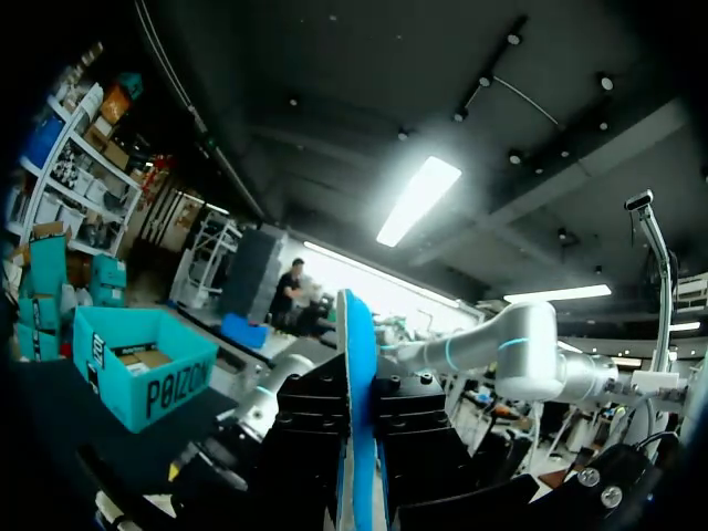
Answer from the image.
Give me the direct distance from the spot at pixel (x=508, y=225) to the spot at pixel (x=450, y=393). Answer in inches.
83.7 in
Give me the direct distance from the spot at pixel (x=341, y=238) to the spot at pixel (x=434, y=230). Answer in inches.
76.5 in
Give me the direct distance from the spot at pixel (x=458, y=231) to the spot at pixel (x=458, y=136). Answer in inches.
57.4 in
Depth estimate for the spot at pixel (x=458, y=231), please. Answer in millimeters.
2924 mm
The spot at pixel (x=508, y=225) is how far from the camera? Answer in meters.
2.515 m
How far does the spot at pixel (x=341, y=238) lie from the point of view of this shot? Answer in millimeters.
4625 mm
